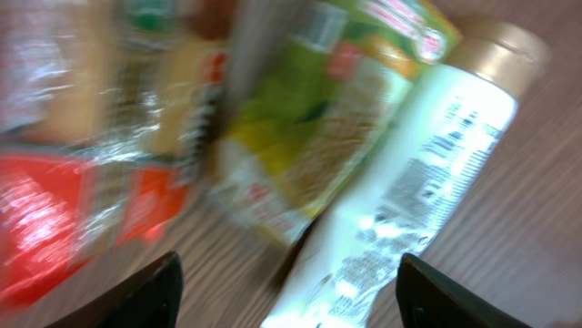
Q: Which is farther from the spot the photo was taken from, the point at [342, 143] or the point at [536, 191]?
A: the point at [536, 191]
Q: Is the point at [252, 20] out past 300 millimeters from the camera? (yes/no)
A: no
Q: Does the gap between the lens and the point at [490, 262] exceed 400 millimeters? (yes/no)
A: no
